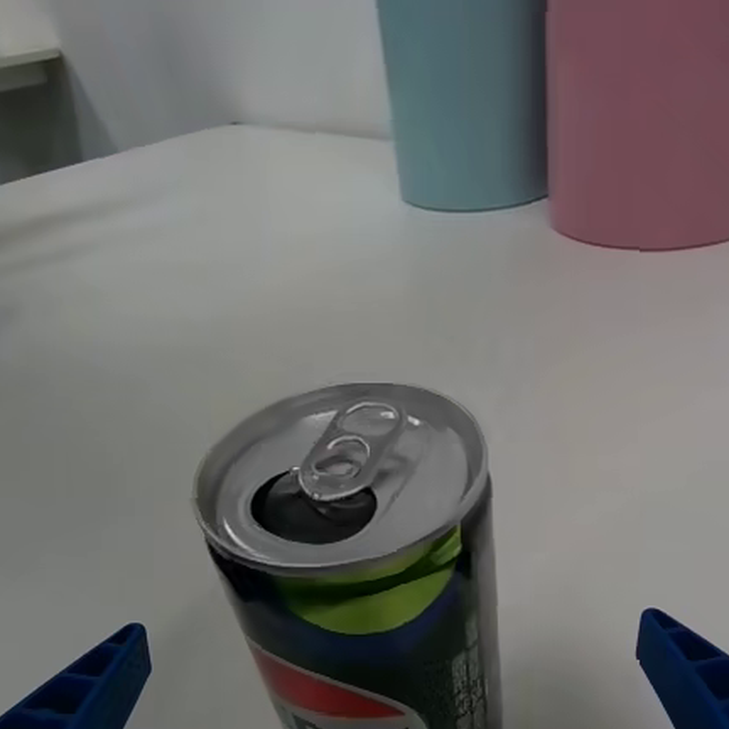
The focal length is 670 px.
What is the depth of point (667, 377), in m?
0.310
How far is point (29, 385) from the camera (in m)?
0.386
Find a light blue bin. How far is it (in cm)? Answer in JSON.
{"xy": [463, 14], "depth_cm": 45.8}
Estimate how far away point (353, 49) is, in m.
0.774
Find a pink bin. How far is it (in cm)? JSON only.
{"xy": [670, 66], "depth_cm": 37.1}
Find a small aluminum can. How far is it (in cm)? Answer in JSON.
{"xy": [361, 562], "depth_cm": 9.7}
